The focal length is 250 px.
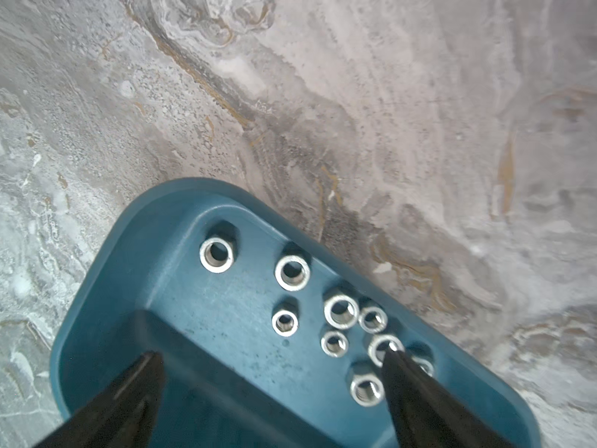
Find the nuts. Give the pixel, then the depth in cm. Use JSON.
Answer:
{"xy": [291, 271], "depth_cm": 18.4}

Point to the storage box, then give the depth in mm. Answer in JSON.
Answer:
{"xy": [94, 271], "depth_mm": 114}

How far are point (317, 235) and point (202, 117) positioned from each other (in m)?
0.111

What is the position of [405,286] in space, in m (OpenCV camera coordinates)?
(0.077, 0.043, 0.192)

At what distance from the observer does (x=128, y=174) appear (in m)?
0.171

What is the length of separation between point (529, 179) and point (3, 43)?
37.1 centimetres

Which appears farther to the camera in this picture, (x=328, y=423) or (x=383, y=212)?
(x=328, y=423)

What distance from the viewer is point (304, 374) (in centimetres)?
19.9

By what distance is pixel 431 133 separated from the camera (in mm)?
175

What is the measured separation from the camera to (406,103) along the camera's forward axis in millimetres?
171

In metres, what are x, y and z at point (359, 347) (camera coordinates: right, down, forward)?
(0.045, 0.087, 0.196)

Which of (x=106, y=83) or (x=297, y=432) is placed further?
(x=297, y=432)

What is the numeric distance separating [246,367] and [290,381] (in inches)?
1.41

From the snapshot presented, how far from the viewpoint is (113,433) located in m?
0.064

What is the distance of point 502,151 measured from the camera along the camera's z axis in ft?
0.586

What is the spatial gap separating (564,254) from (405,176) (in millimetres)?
121

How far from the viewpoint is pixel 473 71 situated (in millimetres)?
170

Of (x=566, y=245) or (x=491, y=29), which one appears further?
(x=566, y=245)

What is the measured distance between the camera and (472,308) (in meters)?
0.196
